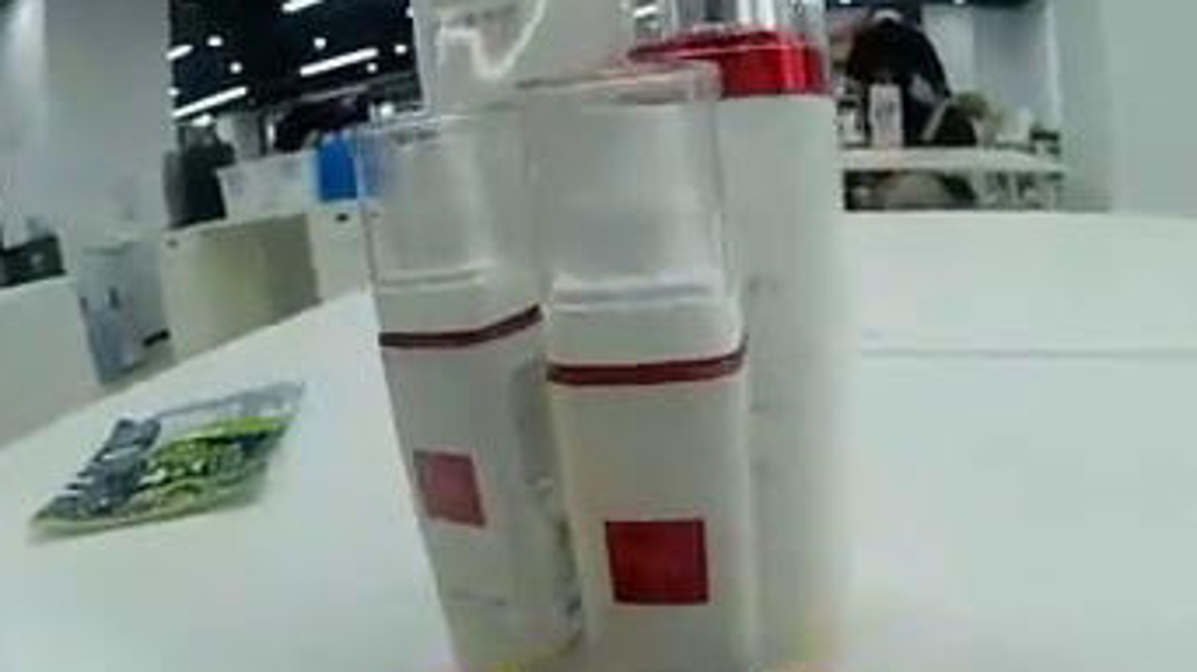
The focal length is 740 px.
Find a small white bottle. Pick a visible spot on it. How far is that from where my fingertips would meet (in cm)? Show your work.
Where the fingertips would meet: at (713, 665), depth ≈ 12.8 cm
Small white bottle: at (624, 169), depth ≈ 8.8 cm
Forward = object depth - fingertip depth = 8.8 - 12.8 = -4.0 cm
Right of the fingertips ≈ -1.5 cm
Down from the fingertips ≈ -7.9 cm
Total distance = √(forward² + right² + down²) = √((-4.0)² + (-1.5)² + (-7.9)²) = 9.0 cm
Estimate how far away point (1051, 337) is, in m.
0.377
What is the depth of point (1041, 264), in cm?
56.6
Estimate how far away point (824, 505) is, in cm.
14.6
